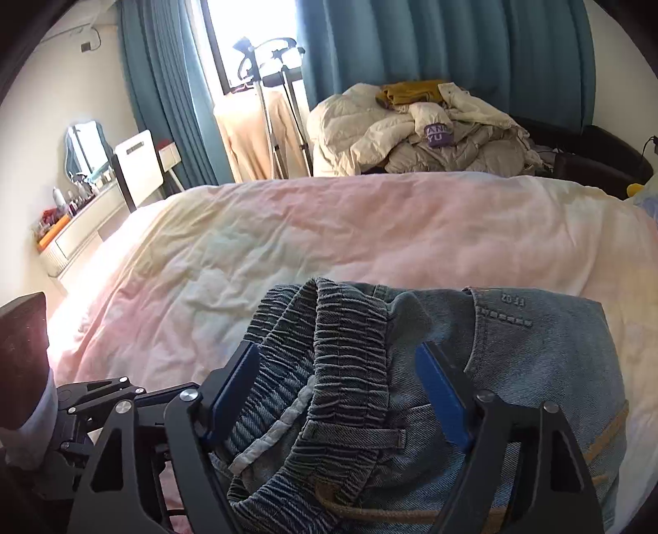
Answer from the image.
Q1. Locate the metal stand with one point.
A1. (267, 103)

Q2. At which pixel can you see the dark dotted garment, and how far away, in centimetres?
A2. no dark dotted garment in view

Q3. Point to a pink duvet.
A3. (370, 230)

